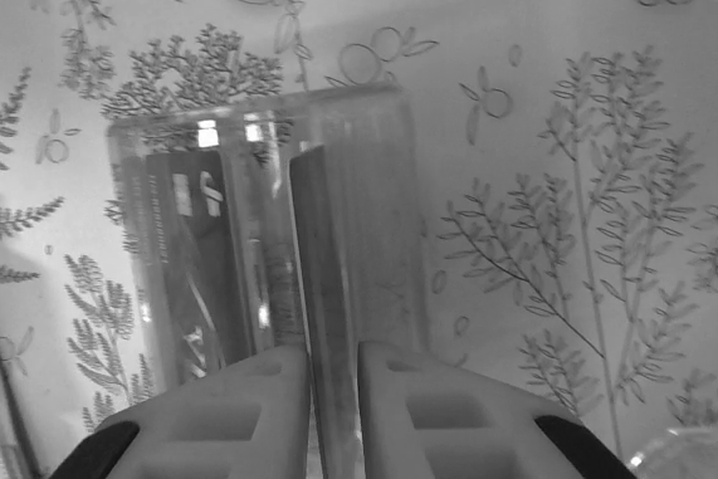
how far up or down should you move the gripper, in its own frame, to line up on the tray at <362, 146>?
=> up 1.8 cm
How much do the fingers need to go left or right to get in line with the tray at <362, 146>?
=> right 1.0 cm
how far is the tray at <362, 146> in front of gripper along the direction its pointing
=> 6.6 cm
